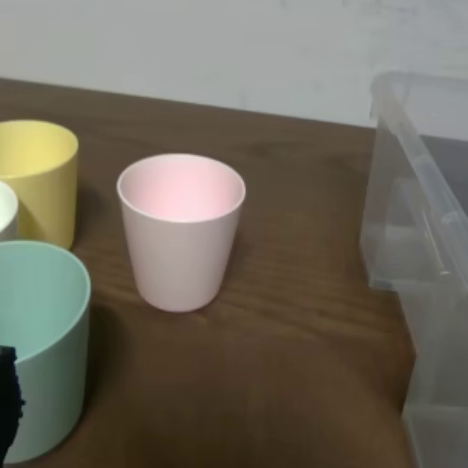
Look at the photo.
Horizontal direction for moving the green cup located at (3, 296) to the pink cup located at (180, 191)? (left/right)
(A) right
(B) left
(A) right
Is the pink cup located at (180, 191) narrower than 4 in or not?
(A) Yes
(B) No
(A) Yes
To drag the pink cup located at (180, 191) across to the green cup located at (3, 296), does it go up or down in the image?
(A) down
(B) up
(A) down
